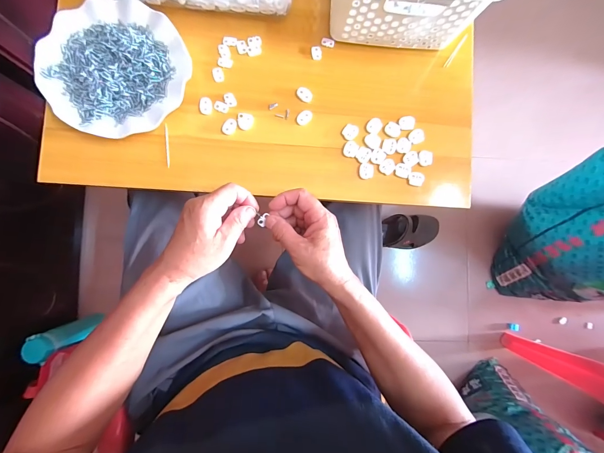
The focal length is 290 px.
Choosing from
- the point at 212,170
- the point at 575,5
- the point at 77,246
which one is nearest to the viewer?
the point at 212,170

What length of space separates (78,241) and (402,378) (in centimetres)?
94.0

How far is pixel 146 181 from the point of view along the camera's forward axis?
389 millimetres

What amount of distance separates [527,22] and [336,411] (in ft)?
4.171

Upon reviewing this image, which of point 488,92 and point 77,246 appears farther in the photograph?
point 488,92

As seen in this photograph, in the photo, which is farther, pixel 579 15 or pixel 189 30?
pixel 579 15

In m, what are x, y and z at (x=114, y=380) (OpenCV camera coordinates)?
(-0.199, 0.164, 0.305)

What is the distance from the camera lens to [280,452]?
9.72 inches

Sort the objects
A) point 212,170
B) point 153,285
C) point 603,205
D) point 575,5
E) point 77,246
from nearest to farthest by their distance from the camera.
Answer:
point 153,285 < point 212,170 < point 603,205 < point 77,246 < point 575,5

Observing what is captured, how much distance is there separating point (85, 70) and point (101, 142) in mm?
94

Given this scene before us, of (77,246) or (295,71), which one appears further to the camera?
(77,246)

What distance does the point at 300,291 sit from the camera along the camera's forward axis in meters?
0.487

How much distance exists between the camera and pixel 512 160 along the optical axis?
860mm

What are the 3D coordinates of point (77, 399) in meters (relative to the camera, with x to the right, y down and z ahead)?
(-0.223, 0.171, 0.285)

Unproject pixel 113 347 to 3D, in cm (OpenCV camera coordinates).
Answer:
(-19.6, 12.5, 29.8)

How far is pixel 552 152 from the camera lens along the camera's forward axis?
79.7 cm

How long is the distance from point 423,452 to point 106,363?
0.311m

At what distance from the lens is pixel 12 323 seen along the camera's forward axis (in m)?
0.624

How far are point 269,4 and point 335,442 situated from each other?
1.666 feet

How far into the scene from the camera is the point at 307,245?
33.9cm

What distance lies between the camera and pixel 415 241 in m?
0.874

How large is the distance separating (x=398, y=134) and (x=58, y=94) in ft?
1.507

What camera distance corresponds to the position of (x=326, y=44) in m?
0.417
